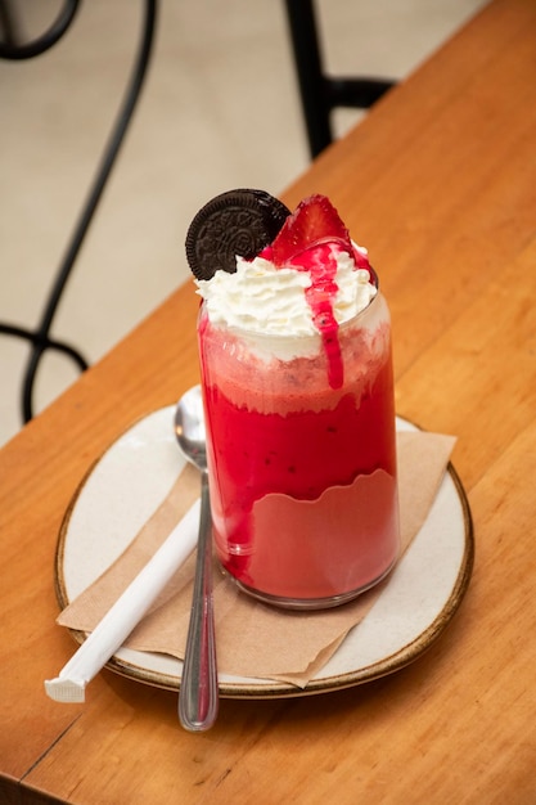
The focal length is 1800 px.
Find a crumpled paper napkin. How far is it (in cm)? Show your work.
Location: (239, 612)
Edges: (70, 628), (424, 520)
Size in pixels = sqrt((424 - 70)^2 + (628 - 520)^2) = 370 px
Real size ≈ 15.3 cm
Depth = focal length * real size / size in pixels = 1800 * 15.3 / 370 = 74.4 cm
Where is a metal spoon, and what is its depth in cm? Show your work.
Location: (201, 602)
Edges: (196, 386), (201, 728)
Size in pixels = sqrt((201 - 196)^2 + (728 - 386)^2) = 342 px
Real size ≈ 13.7 cm
Depth = focal length * real size / size in pixels = 1800 * 13.7 / 342 = 72.1 cm
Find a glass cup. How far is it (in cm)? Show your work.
Location: (301, 458)
Edges: (296, 337), (311, 607)
Size in pixels = sqrt((311 - 296)^2 + (607 - 337)^2) = 270 px
Real size ≈ 10.7 cm
Depth = focal length * real size / size in pixels = 1800 * 10.7 / 270 = 71.3 cm
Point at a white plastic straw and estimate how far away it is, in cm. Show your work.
Location: (125, 614)
Edges: (58, 701), (197, 500)
Size in pixels = sqrt((197 - 58)^2 + (701 - 500)^2) = 244 px
Real size ≈ 9.8 cm
Depth = focal length * real size / size in pixels = 1800 * 9.8 / 244 = 72.3 cm
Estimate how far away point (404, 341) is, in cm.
90.7
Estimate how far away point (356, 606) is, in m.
0.75
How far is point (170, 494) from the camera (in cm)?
80.8
